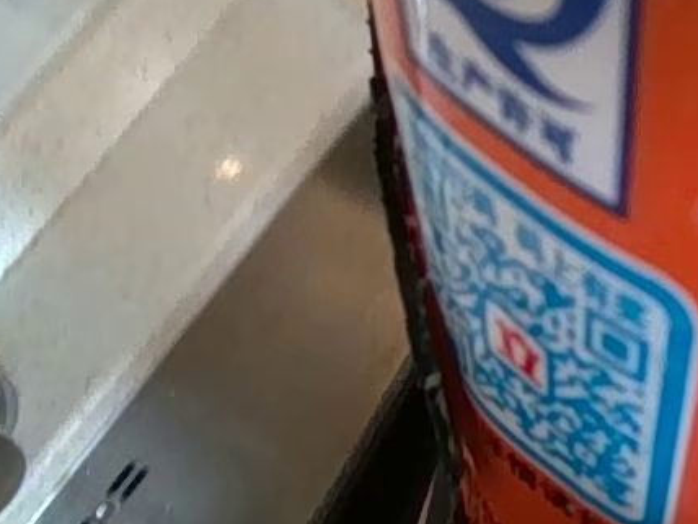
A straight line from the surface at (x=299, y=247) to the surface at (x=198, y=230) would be 1.8 inches long.
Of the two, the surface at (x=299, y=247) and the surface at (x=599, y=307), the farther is the surface at (x=299, y=247).
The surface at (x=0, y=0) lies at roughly 20.1 inches from the camera.
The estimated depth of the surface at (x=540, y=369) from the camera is 2.6 inches.
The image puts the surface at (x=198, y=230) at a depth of 20.8 inches.
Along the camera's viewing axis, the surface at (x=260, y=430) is 22.2 inches out.
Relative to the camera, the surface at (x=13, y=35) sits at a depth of 20.4 inches.
